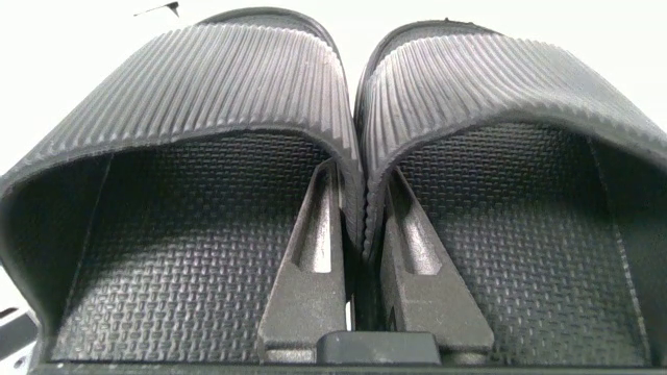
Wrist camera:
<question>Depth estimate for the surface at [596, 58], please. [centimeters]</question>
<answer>About 43.5 cm</answer>
